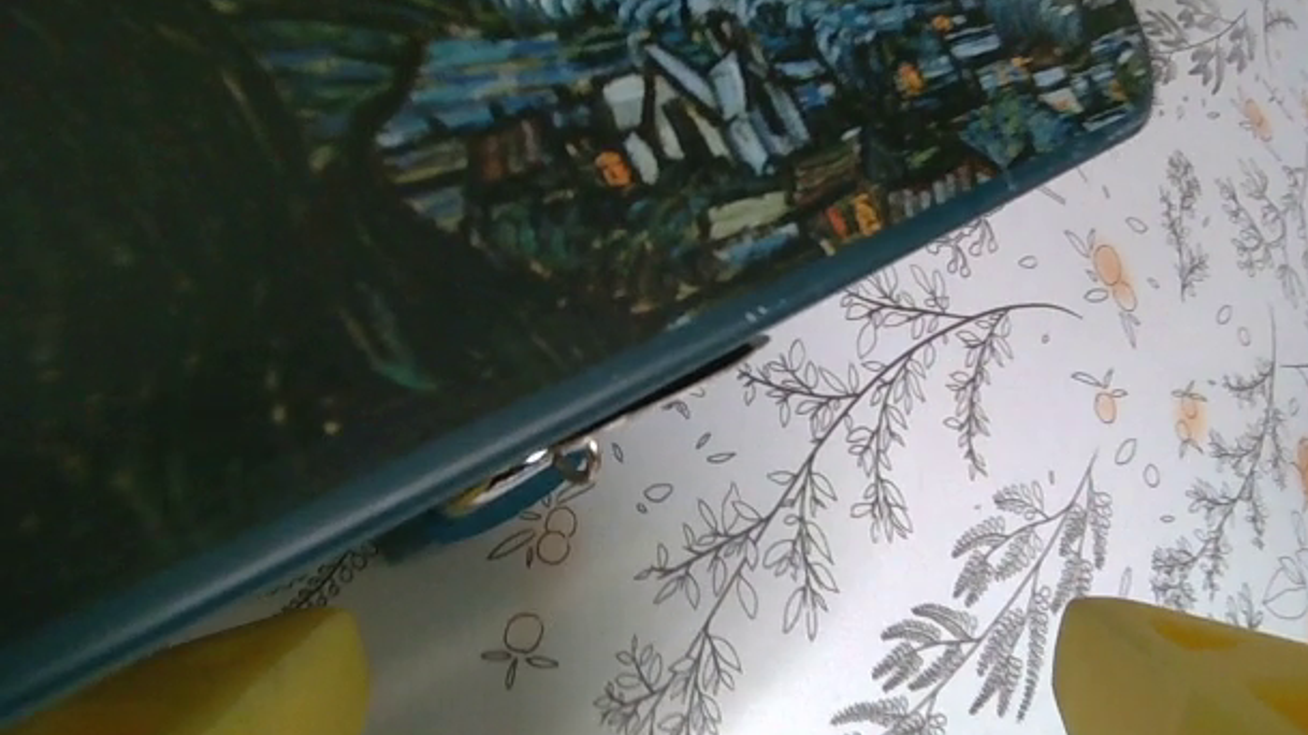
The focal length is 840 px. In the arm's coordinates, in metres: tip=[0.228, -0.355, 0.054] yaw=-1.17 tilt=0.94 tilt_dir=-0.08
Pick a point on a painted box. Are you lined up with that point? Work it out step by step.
Painted box: pixel (647, 56)
Going straight down, the gripper lands at: (572, 641)
Offset right in the picture: about -0.030 m, after correcting for the viewing angle (in raw pixels, the point is right of the landing spot)
Offset up in the picture: about 0.040 m
Picture right, in the arm's axes = (cos(yaw), sin(yaw)) = (cos(-1.17), sin(-1.17)) = (0.390, -0.921)
Picture up, in the arm's axes = (-sin(yaw), cos(yaw)) = (0.921, 0.390)
Move = offset right * picture right + offset up * picture up = -0.030 * (0.390, -0.921) + 0.040 * (0.921, 0.390) = (0.025, 0.043) m
New position = tip + move = (0.228, -0.355) + (0.025, 0.043) = (0.253, -0.312) m
Length of the move = sqrt(0.025^2 + 0.043^2) = 0.050 m
Lined up (within 0.02 m)? 0.050 >= 0.02, so no
